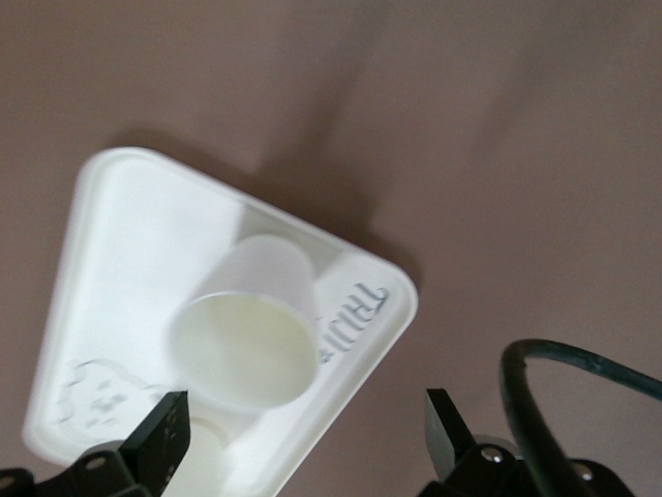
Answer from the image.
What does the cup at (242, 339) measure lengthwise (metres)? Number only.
0.099
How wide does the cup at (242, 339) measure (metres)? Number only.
0.069
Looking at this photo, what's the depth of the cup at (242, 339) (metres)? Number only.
0.215
